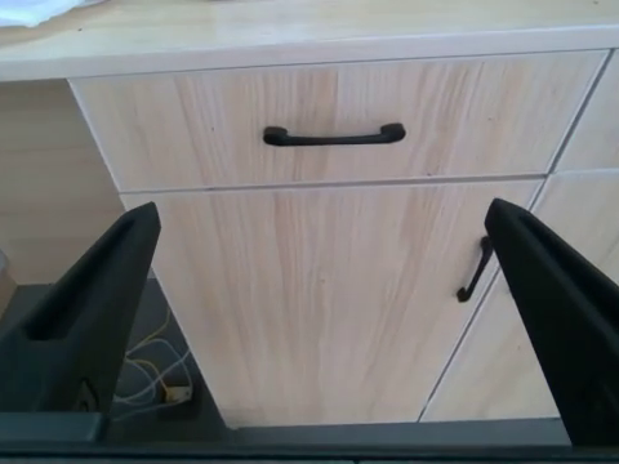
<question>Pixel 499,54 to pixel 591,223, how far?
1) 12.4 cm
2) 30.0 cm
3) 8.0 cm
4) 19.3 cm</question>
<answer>2</answer>
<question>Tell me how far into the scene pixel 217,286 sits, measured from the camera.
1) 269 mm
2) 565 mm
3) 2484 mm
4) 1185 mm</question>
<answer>2</answer>
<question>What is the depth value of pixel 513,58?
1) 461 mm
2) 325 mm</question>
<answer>2</answer>
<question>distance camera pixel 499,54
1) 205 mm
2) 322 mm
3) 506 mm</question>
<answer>2</answer>
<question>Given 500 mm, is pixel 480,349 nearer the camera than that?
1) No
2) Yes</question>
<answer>1</answer>
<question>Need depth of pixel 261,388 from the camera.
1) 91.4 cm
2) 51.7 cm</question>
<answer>1</answer>
